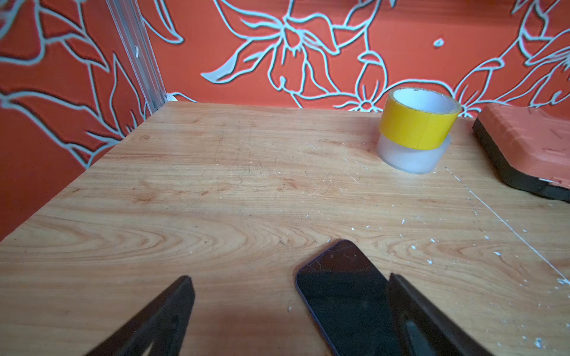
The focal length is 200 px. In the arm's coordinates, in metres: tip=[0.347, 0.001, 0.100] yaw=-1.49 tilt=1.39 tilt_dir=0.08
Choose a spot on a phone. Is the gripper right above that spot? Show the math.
Phone: at (341, 284)
Going straight down, the gripper lands at: (284, 344)
Gap right in the picture: about 0.049 m
Gap up in the picture: about 0.039 m
Picture right, in the arm's axes = (cos(yaw), sin(yaw)) = (cos(-1.49), sin(-1.49)) = (0.081, -0.997)
Picture up, in the arm's axes = (-sin(yaw), cos(yaw)) = (0.997, 0.081)
Move = gap right * picture right + gap up * picture up = 0.049 * (0.081, -0.997) + 0.039 * (0.997, 0.081) = (0.043, -0.046) m
Goal = tip + move = (0.347, 0.001) + (0.043, -0.046) = (0.390, -0.045) m
Distance to move = sqrt(0.043^2 + (-0.046)^2) = 0.063 m
Lined up (within 0.02 m)? 0.063 >= 0.02, so no
